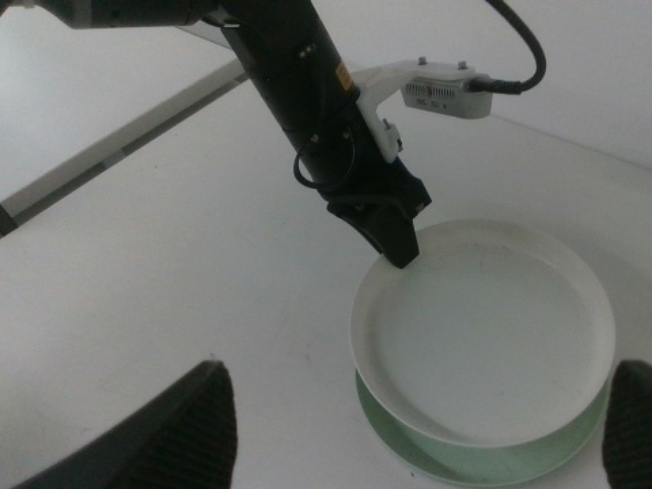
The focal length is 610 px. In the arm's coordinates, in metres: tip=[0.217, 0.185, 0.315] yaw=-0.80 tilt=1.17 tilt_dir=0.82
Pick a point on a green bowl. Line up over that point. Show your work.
Green bowl: pixel (402, 438)
Going straight down, the gripper lands: below the image
Error right in the image ≈ -0.030 m
Error up in the image ≈ 0.160 m
Image right, in the arm's axes = (cos(yaw), sin(yaw)) = (cos(-0.80), sin(-0.80)) = (0.697, -0.717)
Image up, in the arm's axes = (-sin(yaw), cos(yaw)) = (0.717, 0.697)
Move = error right × image right + error up × image up = -0.030 × (0.697, -0.717) + 0.160 × (0.717, 0.697) = (0.094, 0.133) m
Goal = tip + move = (0.217, 0.185) + (0.094, 0.133) = (0.311, 0.318) m
Distance to move = √(0.094² + 0.133²) = 0.163 m
Lined up to begin with (within 0.02 m)? 0.163 ≥ 0.02, so no
